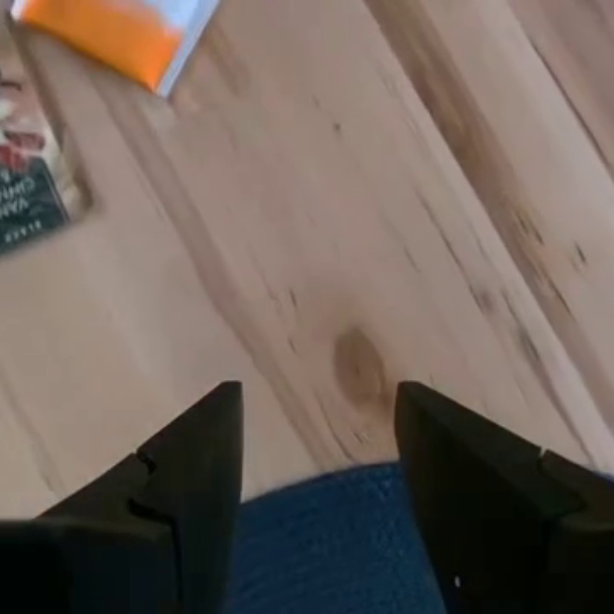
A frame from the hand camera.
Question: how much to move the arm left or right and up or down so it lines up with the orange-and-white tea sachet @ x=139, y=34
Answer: 5.7 centimetres left / 7.7 centimetres up.

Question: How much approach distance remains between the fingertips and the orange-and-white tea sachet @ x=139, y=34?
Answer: 11.8 centimetres.

